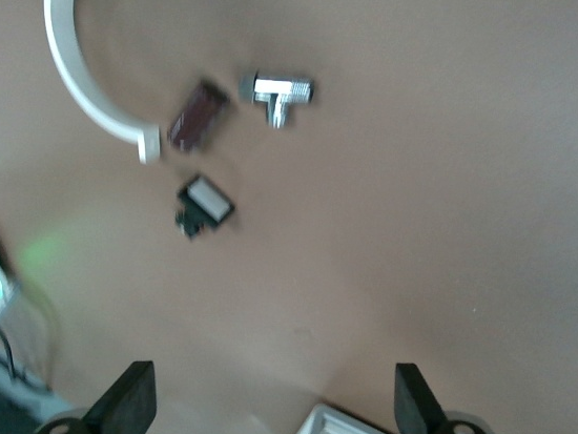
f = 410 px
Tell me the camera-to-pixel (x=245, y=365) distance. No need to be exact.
around 0.51 m
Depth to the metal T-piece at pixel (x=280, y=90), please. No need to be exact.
around 0.32 m
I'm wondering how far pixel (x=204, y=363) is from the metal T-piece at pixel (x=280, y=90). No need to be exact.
around 0.38 m
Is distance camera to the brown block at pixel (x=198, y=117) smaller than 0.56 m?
yep
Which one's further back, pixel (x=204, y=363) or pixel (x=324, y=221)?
pixel (x=204, y=363)
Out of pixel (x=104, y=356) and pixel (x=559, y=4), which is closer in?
pixel (x=559, y=4)
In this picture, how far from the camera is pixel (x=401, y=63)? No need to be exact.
around 0.30 m
